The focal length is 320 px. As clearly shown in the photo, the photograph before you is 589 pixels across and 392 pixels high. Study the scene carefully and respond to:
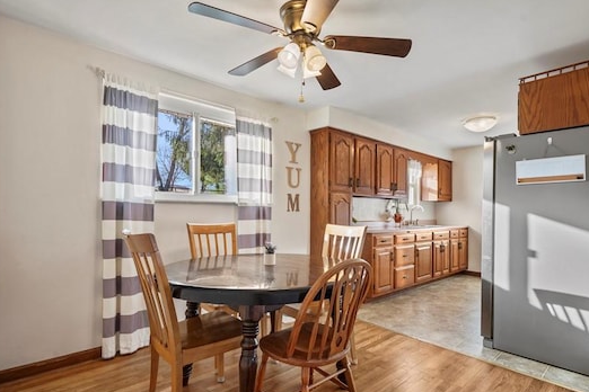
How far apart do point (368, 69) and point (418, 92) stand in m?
0.81

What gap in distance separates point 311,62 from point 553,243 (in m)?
2.14

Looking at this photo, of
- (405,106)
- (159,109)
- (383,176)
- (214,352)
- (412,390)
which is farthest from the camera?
(383,176)

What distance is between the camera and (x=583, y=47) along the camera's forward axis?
232 centimetres

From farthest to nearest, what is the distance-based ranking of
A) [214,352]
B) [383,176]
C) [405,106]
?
[383,176] → [405,106] → [214,352]

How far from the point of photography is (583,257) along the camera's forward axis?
6.88 ft

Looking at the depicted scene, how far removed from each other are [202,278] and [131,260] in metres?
1.25

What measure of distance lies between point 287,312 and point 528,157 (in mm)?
2170

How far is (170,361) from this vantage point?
150 centimetres

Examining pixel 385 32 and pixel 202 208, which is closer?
pixel 385 32

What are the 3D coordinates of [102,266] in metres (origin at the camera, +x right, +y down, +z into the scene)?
(-1.47, 0.55, 2.52)

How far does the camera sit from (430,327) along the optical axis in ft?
9.85

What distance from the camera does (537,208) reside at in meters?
2.31

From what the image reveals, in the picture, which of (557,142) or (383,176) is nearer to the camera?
(557,142)

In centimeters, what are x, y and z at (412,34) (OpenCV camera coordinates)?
(82, -111, 224)

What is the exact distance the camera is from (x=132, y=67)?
277cm

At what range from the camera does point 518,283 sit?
7.82ft

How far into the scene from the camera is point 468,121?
3780 mm

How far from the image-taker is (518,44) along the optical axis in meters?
2.31

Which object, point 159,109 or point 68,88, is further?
point 159,109

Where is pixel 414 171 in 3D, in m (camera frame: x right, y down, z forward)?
(2.04, -0.40, 5.35)

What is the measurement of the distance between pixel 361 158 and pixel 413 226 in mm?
1537

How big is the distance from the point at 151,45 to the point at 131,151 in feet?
2.68
